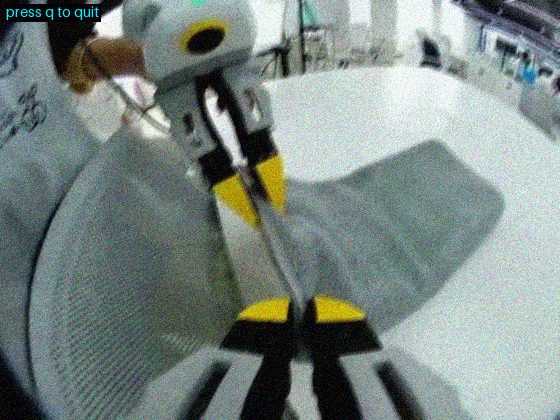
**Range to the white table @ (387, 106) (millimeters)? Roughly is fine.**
424 millimeters

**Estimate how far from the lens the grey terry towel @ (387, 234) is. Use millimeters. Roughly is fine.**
206 millimeters

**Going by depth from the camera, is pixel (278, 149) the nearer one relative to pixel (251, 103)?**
nope

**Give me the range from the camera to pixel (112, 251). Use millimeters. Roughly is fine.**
139 millimeters

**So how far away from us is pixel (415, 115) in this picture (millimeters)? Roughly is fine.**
385 millimeters

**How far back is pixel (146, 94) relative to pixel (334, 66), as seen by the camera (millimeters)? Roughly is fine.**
589 millimeters

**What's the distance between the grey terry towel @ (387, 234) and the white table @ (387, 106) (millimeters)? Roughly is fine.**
374 millimeters

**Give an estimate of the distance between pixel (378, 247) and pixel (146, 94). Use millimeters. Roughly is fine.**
4860 millimeters

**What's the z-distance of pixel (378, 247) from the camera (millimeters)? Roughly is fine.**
202 millimeters

